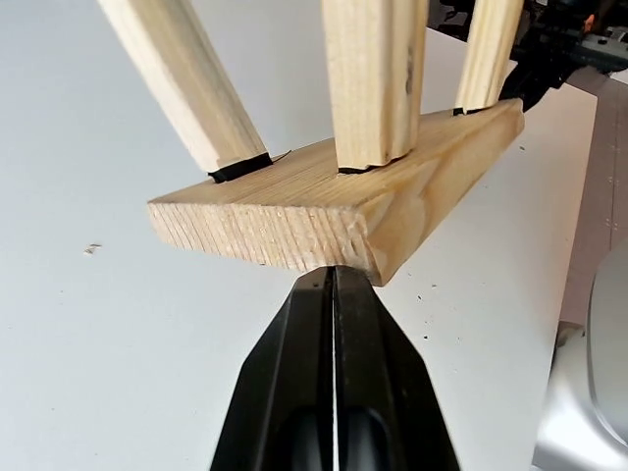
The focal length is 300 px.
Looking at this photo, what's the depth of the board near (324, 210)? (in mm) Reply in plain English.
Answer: The estimated depth of the board near (324, 210) from the camera is 89 millimeters.
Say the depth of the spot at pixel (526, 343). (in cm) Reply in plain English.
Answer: The spot at pixel (526, 343) lies at roughly 20.4 centimeters from the camera.
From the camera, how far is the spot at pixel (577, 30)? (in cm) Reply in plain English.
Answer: From where the picture was taken, the spot at pixel (577, 30) is about 21.1 centimeters away.
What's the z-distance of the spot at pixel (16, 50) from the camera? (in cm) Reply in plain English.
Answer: The spot at pixel (16, 50) is at a depth of 31.2 centimeters.
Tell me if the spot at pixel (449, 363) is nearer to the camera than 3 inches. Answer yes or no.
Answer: No
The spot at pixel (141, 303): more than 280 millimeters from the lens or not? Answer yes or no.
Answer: No
